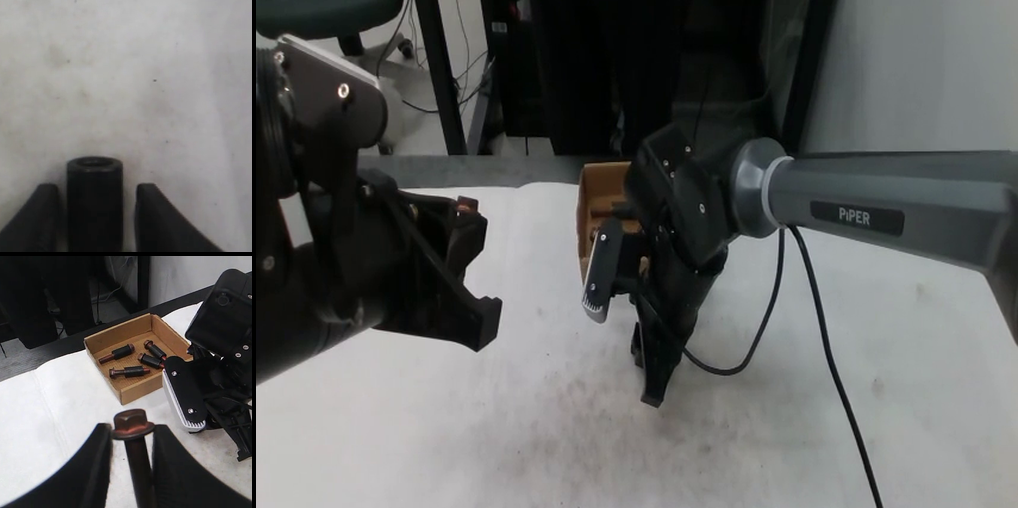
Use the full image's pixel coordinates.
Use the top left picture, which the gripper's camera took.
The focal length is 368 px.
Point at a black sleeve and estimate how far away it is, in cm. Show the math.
Pixel: (96, 217)
Endpoints: (66, 218), (123, 218)
Apparent size = 123 - 66 = 57 px
Real size ≈ 1.6 cm
Depth = focal length · real size / apparent size = 368 · 1.6 / 57 = 10.3 cm
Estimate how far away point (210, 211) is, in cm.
12.7
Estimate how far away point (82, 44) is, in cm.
11.2
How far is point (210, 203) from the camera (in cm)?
12.7
